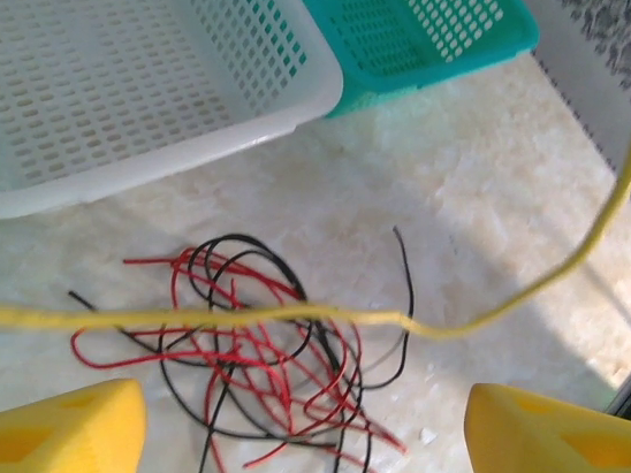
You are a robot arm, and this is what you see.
1. How far away from the viewer does the point at 220,372 sit, in centimeters? Answer in a sentence.
The point at 220,372 sits about 32.1 cm away.
2. The point at 267,132 is how far from the camera, in centimeters? Tell me briefly.
29.1 cm or so.
3. What depth would a depth sensor at the camera report for the point at 66,18, in centimeters? Answer in a sentence.
The depth is 36.9 cm.
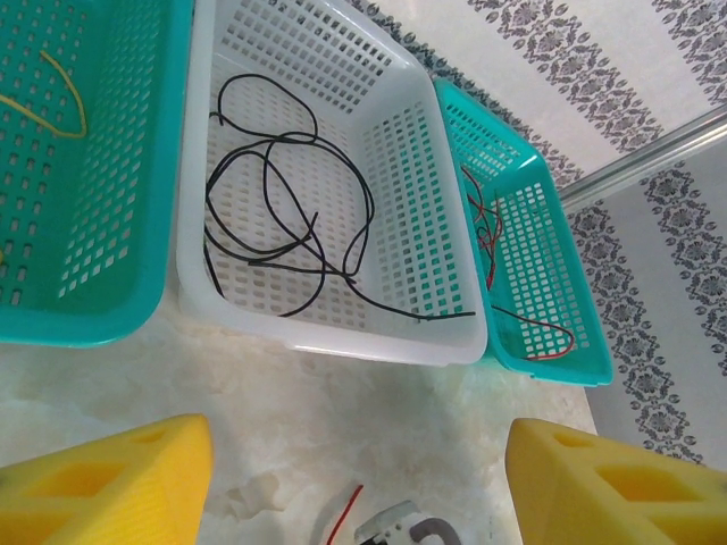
4. How far away from the viewer does the point at 248,516 sit, in centimeters? Answer in a sentence.
The point at 248,516 sits about 29.8 cm away.
5. The point at 426,371 is how far from the camera, in centimeters? Tell me briefly.
47.4 cm or so.
6. What depth would a depth sensor at the camera report for the point at 302,285, in centimeters? Answer in a sentence.
The depth is 39.6 cm.
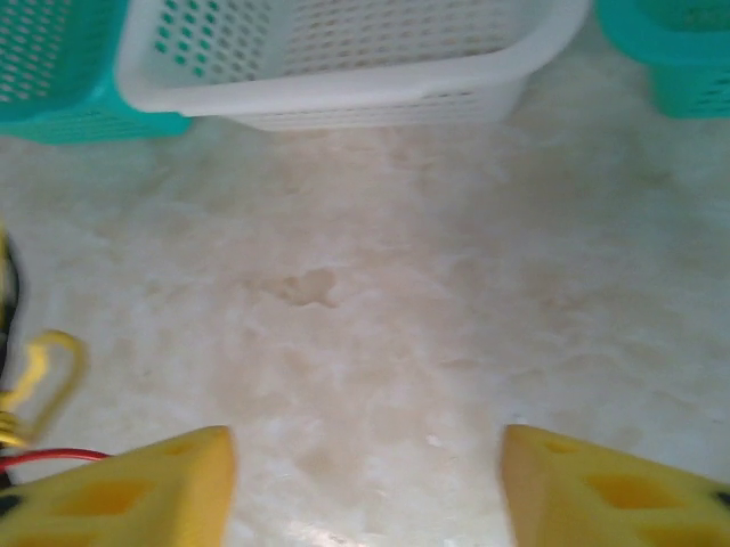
7. How far away from the viewer does the point at 345,405 sit, in centimeters? Answer in a sentence.
The point at 345,405 sits about 28.5 cm away.
8. The point at 396,396 is how far from the camera, in centimeters? Tell me briefly.
27.4 cm or so.
9. What depth would a depth sensor at the camera report for the point at 665,196, in centimeters? Answer in a sentence.
The depth is 24.0 cm.
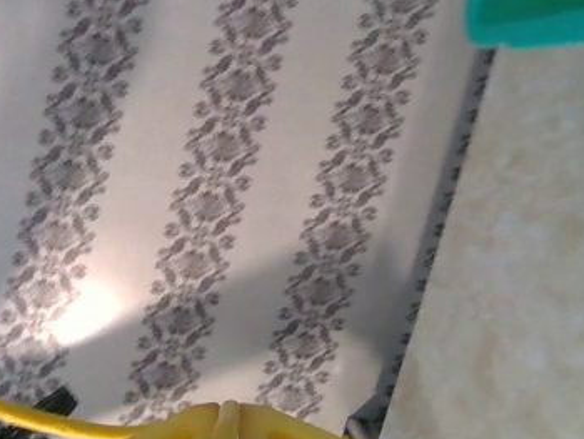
10. How far away from the viewer does the point at 181,433 sit, in centimeters? Answer in a sentence.
The point at 181,433 sits about 8.2 cm away.
11. The point at 257,416 is how far from the camera, in centimeters? Tell me briefly.
8.7 cm or so.
12. What depth would a depth sensor at the camera report for the point at 176,247, in centimeters? Answer in a sentence.
The depth is 63.7 cm.
